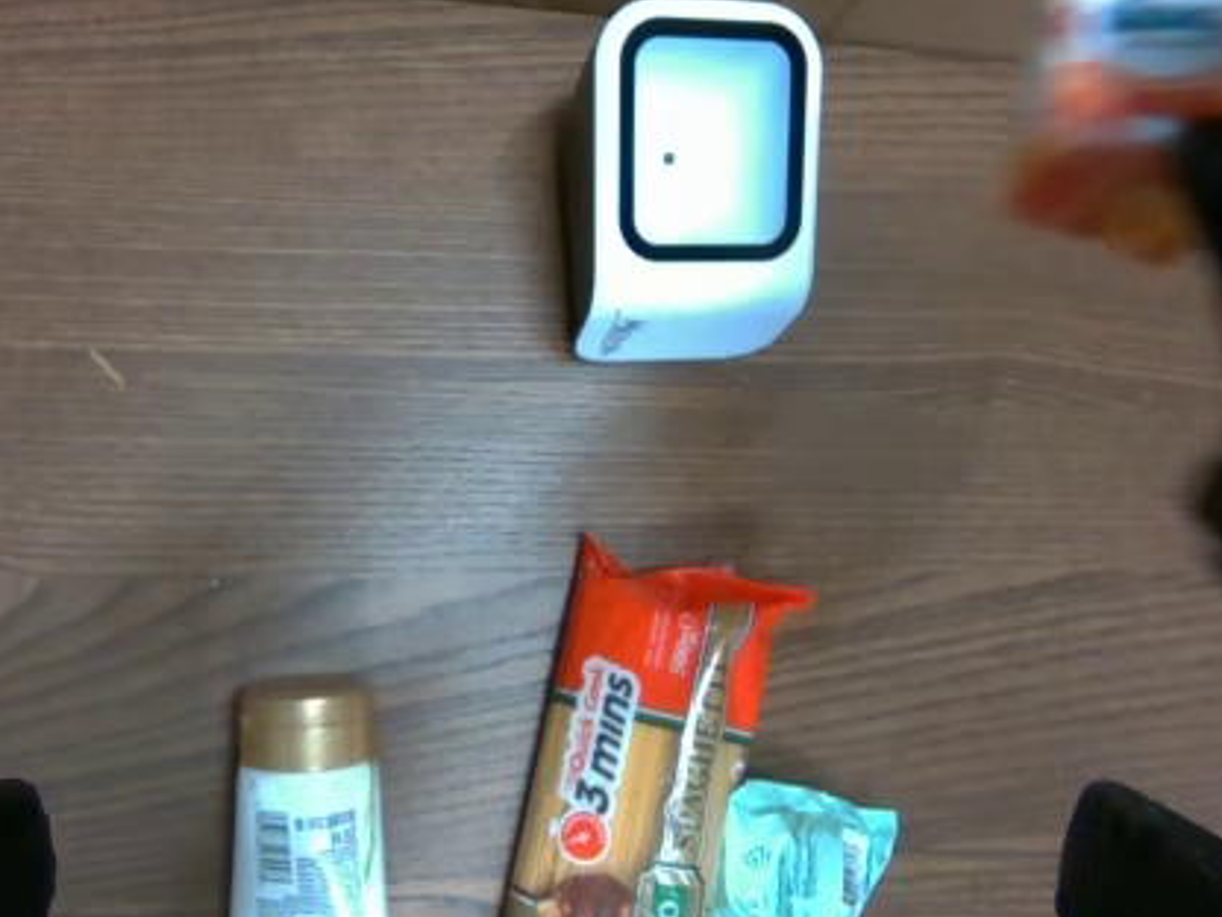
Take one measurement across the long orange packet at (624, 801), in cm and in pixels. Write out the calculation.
True span ~ 7.4 cm
Edge pixels: (533, 780), (721, 824)
Span in the image = sqrt((721 - 533)**2 + (824 - 780)**2) = 193 px
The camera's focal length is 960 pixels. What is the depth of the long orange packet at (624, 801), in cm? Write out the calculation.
Depth = focal length * true span / span in the image = 960 * 7.4 / 193 = 36.8 cm
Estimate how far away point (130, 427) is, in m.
0.375
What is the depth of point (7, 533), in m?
0.362
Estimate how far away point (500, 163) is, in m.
0.418
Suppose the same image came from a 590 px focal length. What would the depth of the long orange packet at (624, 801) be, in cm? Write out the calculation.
Depth = focal length * true span / span in the image = 590 * 7.4 / 193 = 22.6 cm
